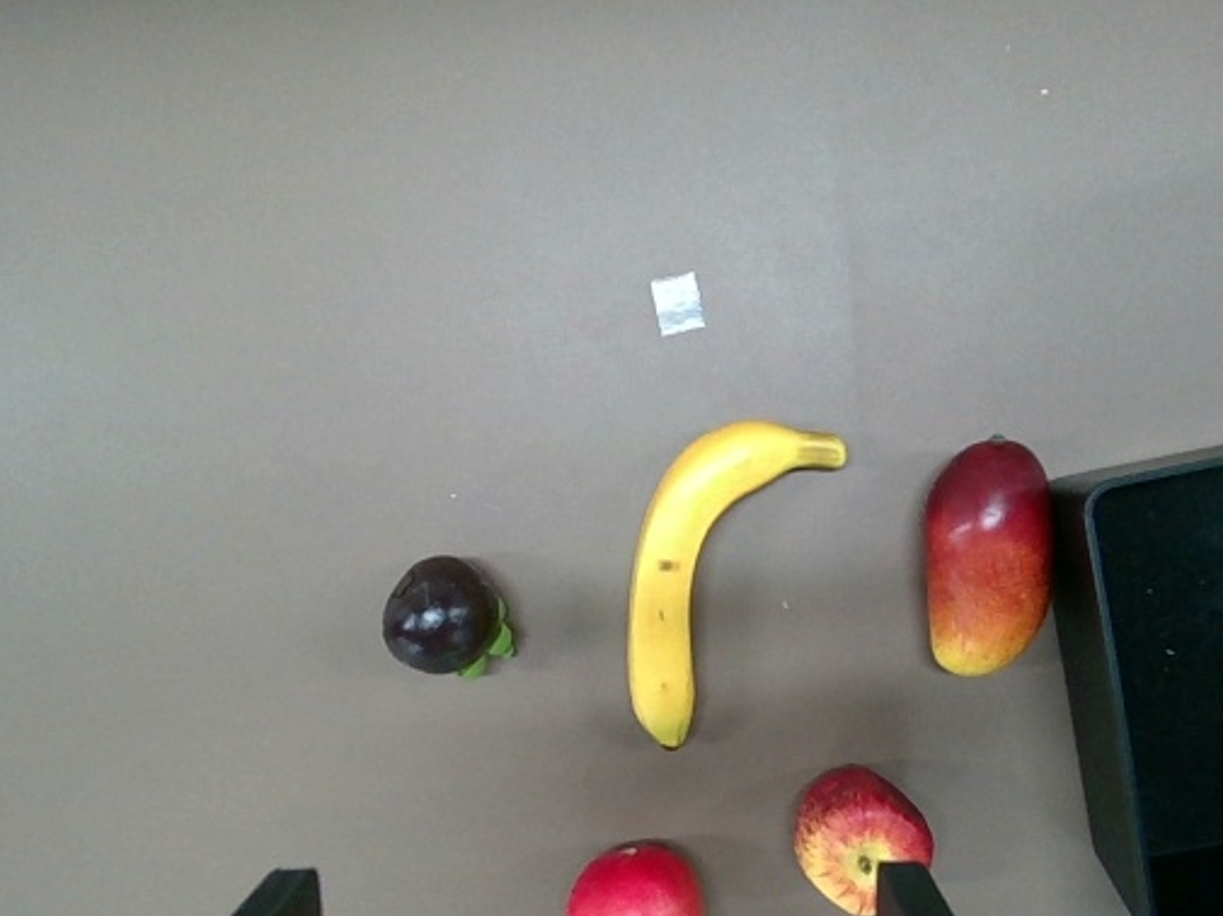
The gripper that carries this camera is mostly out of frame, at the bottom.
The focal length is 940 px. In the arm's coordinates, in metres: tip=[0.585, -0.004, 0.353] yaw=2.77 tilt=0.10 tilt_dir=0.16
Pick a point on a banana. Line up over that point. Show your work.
Banana: at (681, 568)
Spot straight below the gripper: (698, 561)
Error right in the picture ≈ -0.008 m
Error up in the picture ≈ -0.002 m
Picture right, in the arm's axes = (cos(yaw), sin(yaw)) = (cos(2.77), sin(2.77)) = (-0.932, 0.363)
Picture up, in the arm's axes = (-sin(yaw), cos(yaw)) = (-0.363, -0.932)
Move = error right * picture right + error up * picture up = -0.008 * (-0.932, 0.363) + (-0.002) * (-0.363, -0.932) = (0.008, -0.001) m
New position = tip + move = (0.585, -0.004) + (0.008, -0.001) = (0.593, -0.005) m
Length of the move = sqrt(0.008^2 + (-0.001)^2) = 0.008 m
Lined up before moving (within 0.02 m)? 0.008 < 0.02, so yes
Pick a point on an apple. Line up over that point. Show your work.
Apple: at (856, 837)
Spot straight below the gripper: (698, 561)
Error right in the picture ≈ 0.078 m
Error up in the picture ≈ -0.135 m
Picture right, in the arm's axes = (cos(yaw), sin(yaw)) = (cos(2.77), sin(2.77)) = (-0.932, 0.363)
Picture up, in the arm's axes = (-sin(yaw), cos(yaw)) = (-0.363, -0.932)
Move = error right * picture right + error up * picture up = 0.078 * (-0.932, 0.363) + (-0.135) * (-0.363, -0.932) = (-0.024, 0.154) m
New position = tip + move = (0.585, -0.004) + (-0.024, 0.154) = (0.561, 0.150) m
Length of the move = sqrt((-0.024)^2 + 0.154^2) = 0.156 m
Lined up before moving (within 0.02 m)? 0.156 >= 0.02, so no
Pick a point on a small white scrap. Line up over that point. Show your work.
Small white scrap: at (676, 306)
Spot straight below the gripper: (698, 561)
Error right in the picture ≈ -0.011 m
Error up in the picture ≈ 0.134 m
Picture right, in the arm's axes = (cos(yaw), sin(yaw)) = (cos(2.77), sin(2.77)) = (-0.932, 0.363)
Picture up, in the arm's axes = (-sin(yaw), cos(yaw)) = (-0.363, -0.932)
Move = error right * picture right + error up * picture up = -0.011 * (-0.932, 0.363) + 0.134 * (-0.363, -0.932) = (-0.038, -0.129) m
New position = tip + move = (0.585, -0.004) + (-0.038, -0.129) = (0.547, -0.133) m
Length of the move = sqrt((-0.038)^2 + (-0.129)^2) = 0.134 m
Lined up before moving (within 0.02 m)? 0.134 >= 0.02, so no
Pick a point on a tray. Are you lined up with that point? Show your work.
Tray: at (1105, 665)
Spot straight below the gripper: (698, 561)
Error right in the picture ≈ 0.185 m
Error up in the picture ≈ -0.037 m
Picture right, in the arm's axes = (cos(yaw), sin(yaw)) = (cos(2.77), sin(2.77)) = (-0.932, 0.363)
Picture up, in the arm's axes = (-sin(yaw), cos(yaw)) = (-0.363, -0.932)
Move = error right * picture right + error up * picture up = 0.185 * (-0.932, 0.363) + (-0.037) * (-0.363, -0.932) = (-0.159, 0.102) m
New position = tip + move = (0.585, -0.004) + (-0.159, 0.102) = (0.426, 0.098) m
Length of the move = sqrt((-0.159)^2 + 0.102^2) = 0.189 m
Lined up (within 0.02 m)? 0.189 >= 0.02, so no
